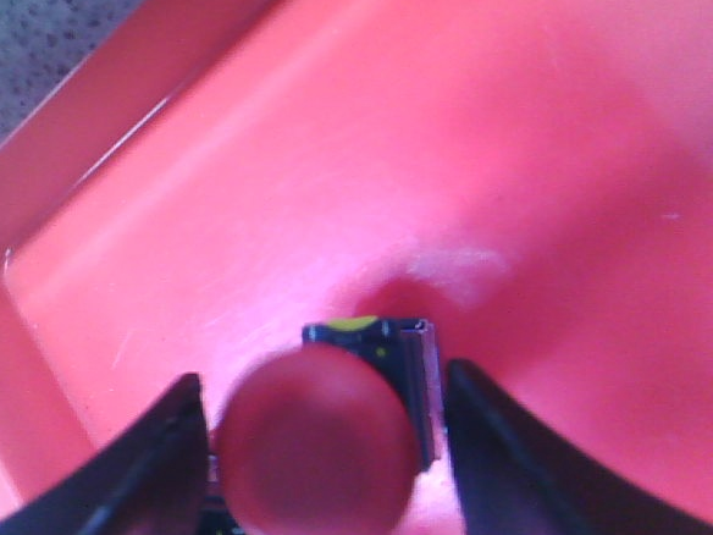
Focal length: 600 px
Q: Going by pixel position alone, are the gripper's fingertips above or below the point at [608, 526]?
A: above
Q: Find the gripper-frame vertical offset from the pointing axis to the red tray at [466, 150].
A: up by 3.7 centimetres
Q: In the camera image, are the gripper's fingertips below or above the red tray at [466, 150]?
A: below
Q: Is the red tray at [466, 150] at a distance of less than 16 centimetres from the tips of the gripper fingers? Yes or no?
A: yes
